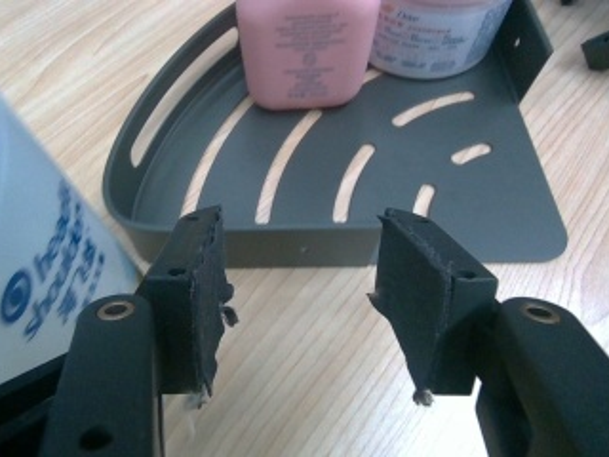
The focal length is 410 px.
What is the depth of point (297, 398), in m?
0.176
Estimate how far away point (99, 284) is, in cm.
10.5
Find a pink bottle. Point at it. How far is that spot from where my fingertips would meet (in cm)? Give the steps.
Where the fingertips would meet: at (299, 256), depth ≈ 11.4 cm
Pink bottle: at (305, 37), depth ≈ 20.1 cm
Forward = object depth - fingertip depth = 20.1 - 11.4 = 8.7 cm
Right of the fingertips ≈ 1.0 cm
Down from the fingertips ≈ -10.1 cm
Straight-line distance = √(forward² + right² + down²) = √(8.7² + 1.0² + (-10.1)²) = 13.4 cm
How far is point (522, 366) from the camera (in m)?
0.061
